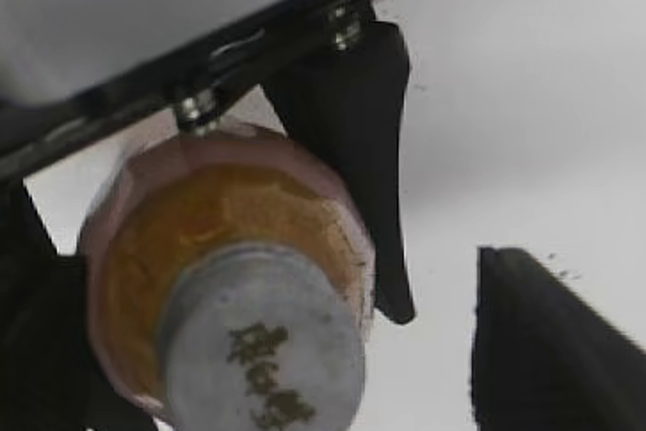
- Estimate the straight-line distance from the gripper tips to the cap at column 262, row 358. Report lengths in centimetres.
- approx. 0.7 centimetres
